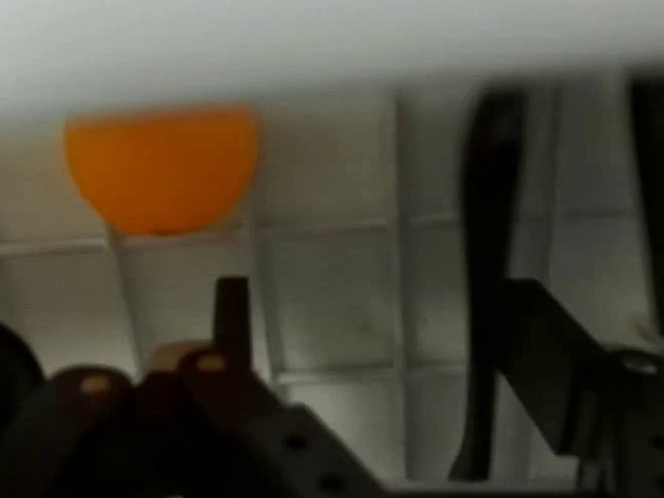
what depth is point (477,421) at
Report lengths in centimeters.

20.0 cm

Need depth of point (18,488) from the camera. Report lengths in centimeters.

8.8 cm

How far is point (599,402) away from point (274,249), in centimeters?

9.0 cm

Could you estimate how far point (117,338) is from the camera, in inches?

7.8 in

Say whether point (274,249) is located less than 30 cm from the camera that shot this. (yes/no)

yes

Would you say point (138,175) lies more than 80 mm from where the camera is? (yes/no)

yes

